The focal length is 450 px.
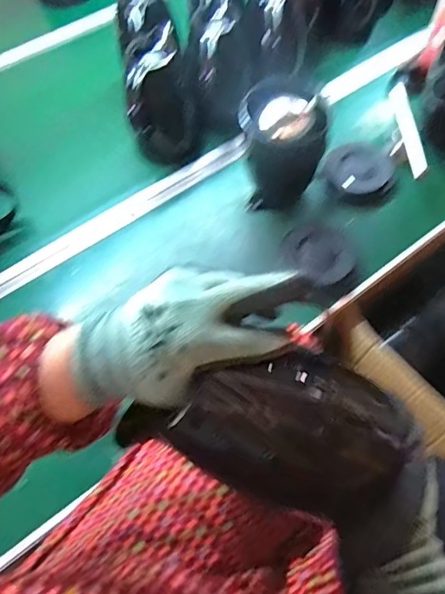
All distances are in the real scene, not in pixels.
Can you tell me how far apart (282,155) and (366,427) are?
426 millimetres

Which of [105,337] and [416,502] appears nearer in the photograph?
[105,337]

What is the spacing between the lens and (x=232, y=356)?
28.6 cm

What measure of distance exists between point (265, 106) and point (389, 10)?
66.2 centimetres

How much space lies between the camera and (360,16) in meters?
0.906

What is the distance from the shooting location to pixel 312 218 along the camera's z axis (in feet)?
2.462

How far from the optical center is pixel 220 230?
0.770 meters

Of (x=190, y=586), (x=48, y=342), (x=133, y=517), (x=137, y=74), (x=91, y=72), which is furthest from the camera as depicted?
(x=91, y=72)

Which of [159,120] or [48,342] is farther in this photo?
[159,120]

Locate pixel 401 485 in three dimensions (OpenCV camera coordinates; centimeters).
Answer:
(14.1, 14.6, 37.4)

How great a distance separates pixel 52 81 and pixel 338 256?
24.61 inches

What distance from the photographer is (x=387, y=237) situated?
0.730 metres

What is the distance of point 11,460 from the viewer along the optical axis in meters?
0.327

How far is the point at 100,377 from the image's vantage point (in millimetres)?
307

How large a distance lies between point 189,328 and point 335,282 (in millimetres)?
443

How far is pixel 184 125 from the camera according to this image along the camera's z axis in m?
0.799

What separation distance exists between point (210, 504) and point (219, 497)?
0.033ft

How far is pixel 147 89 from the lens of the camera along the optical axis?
747mm

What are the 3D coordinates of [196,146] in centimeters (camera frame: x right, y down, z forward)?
(-4.8, -28.3, 81.8)

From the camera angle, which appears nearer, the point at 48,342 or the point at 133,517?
the point at 48,342

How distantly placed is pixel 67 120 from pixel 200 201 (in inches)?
11.46

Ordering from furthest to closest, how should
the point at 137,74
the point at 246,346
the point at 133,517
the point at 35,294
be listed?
the point at 35,294, the point at 137,74, the point at 133,517, the point at 246,346

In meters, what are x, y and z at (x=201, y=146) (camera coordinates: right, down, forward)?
(-0.040, -0.284, 0.818)
